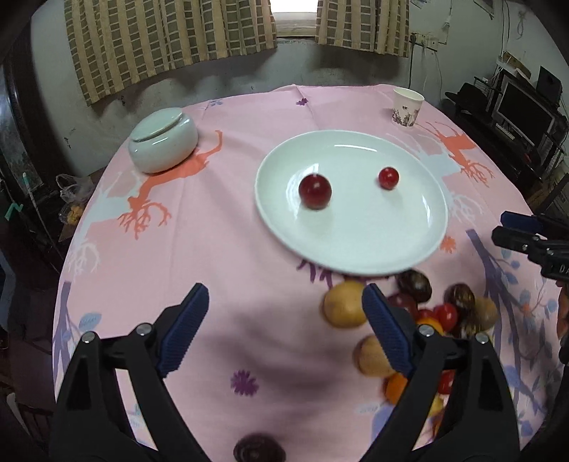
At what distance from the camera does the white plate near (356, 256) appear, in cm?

I'd say 22.7 cm.

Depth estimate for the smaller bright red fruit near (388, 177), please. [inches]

I'd say 10.7 in.

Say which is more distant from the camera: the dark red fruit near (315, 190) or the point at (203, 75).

That would be the point at (203, 75).

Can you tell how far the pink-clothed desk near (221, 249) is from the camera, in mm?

Somewhere near 245 mm.

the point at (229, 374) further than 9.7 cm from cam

yes

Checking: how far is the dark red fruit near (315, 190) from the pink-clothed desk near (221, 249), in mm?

Straight line: 128 mm.

